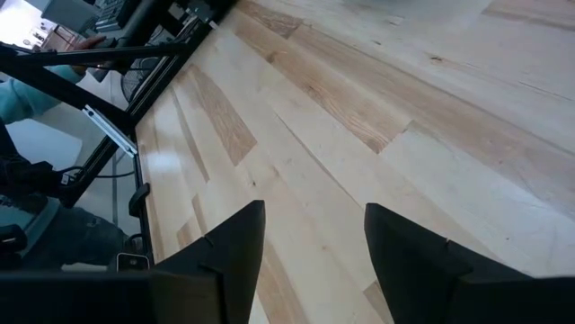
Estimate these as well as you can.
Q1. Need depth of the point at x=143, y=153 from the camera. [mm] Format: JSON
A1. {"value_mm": 606}

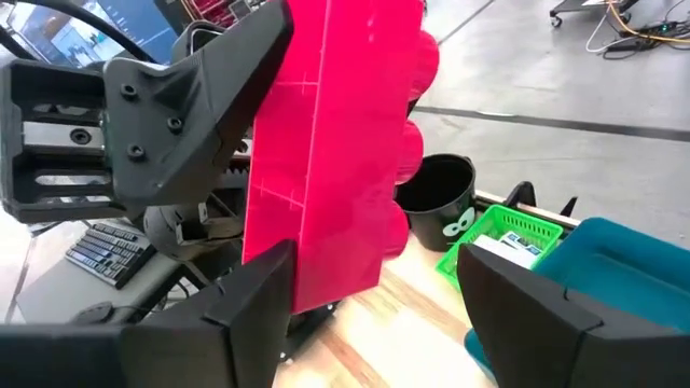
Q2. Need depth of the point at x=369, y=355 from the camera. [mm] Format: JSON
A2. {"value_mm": 523}

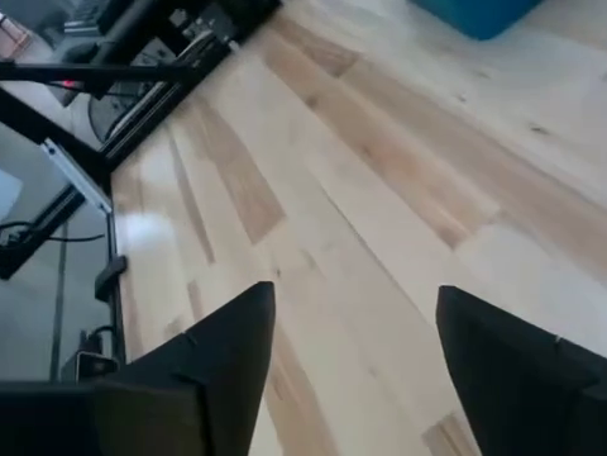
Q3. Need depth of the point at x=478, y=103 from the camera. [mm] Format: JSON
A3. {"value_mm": 327}

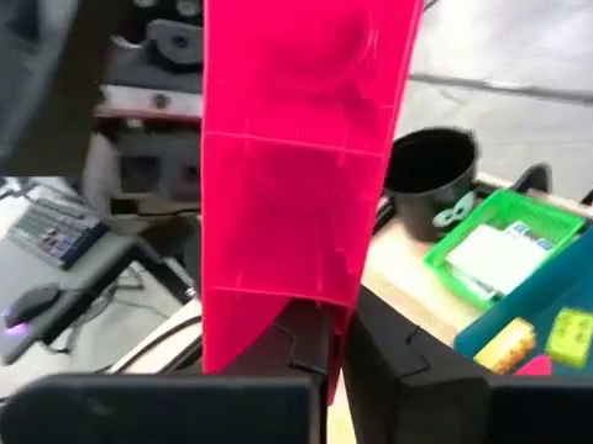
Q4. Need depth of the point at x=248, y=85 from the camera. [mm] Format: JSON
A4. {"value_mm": 69}

